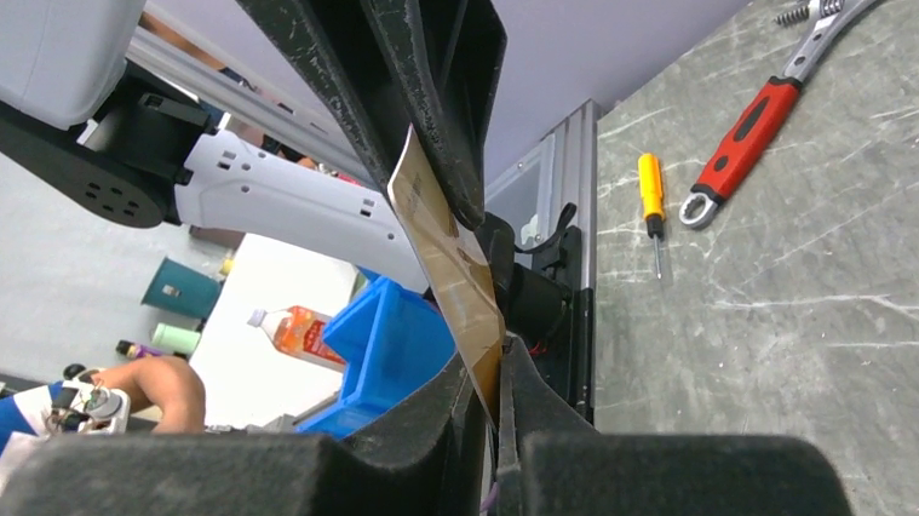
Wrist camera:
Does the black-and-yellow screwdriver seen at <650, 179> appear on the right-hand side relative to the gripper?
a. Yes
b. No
a. Yes
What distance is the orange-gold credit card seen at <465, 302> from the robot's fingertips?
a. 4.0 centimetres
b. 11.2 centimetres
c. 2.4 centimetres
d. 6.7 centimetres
a. 4.0 centimetres
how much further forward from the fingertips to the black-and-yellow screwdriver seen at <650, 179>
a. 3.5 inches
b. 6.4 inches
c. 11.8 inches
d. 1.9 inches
c. 11.8 inches
